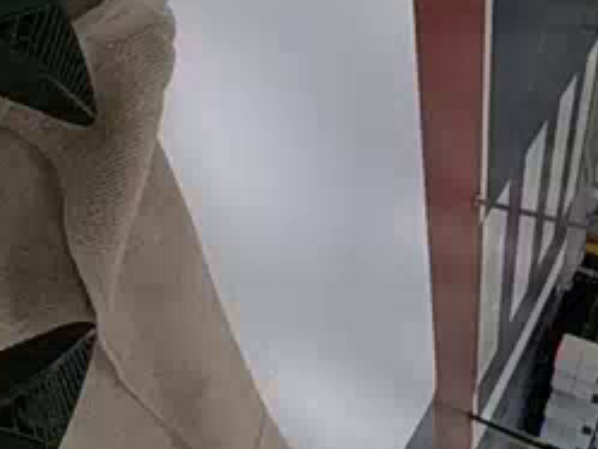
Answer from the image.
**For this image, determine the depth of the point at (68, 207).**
Approx. 11.2 inches.

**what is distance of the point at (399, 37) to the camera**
Approx. 20.4 inches.

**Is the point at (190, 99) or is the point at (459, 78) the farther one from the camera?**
The point at (459, 78).

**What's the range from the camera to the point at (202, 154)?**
Approx. 13.9 inches.

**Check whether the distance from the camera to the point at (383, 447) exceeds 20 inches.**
Yes.

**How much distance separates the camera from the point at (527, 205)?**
Approx. 193.4 inches.

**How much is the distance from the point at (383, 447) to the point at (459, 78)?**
Approx. 94.8 inches.

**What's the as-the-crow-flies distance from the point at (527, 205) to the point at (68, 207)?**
Approx. 203.0 inches.

